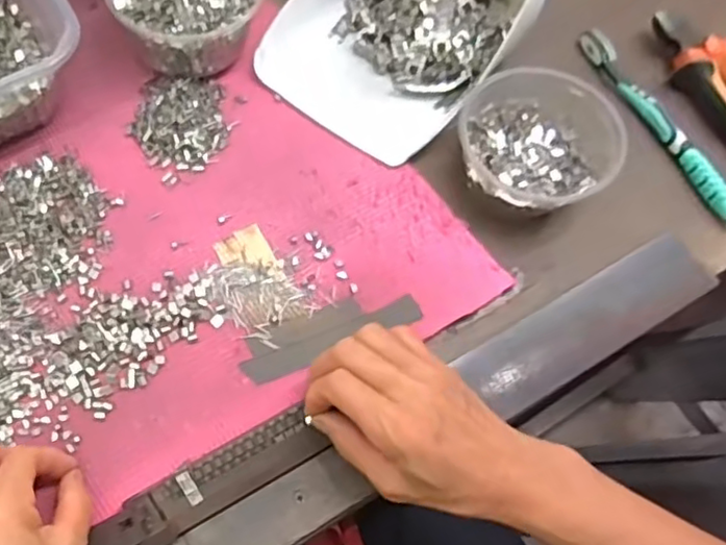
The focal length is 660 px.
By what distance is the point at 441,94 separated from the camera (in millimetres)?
536

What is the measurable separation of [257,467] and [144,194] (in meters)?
0.212

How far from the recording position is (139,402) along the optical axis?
390 mm

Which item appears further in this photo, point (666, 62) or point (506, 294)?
point (666, 62)

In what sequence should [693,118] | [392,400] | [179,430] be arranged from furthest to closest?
1. [693,118]
2. [179,430]
3. [392,400]

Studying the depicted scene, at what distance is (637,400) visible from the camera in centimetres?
118.2

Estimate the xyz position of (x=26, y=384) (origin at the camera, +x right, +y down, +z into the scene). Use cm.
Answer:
(-21.3, 7.0, 37.9)

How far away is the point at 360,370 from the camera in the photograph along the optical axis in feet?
1.179

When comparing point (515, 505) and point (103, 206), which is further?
point (103, 206)

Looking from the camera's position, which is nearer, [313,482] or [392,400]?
[392,400]

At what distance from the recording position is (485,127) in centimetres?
51.5

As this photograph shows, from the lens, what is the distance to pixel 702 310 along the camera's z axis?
138.4 cm

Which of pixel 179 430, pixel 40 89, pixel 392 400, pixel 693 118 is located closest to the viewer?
pixel 392 400

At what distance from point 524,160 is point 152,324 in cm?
29.0

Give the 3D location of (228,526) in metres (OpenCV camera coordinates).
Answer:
(-0.081, 0.154, 0.375)

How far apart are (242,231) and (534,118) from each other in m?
0.227

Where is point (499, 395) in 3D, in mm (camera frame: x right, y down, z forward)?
(84, 82, 444)

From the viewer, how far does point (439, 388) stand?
36.3 centimetres

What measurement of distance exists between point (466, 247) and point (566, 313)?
7.7 centimetres

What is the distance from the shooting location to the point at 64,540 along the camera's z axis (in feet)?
0.996

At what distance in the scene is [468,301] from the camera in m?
0.464

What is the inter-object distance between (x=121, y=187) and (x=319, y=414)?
223 mm

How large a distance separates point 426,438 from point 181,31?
327 mm
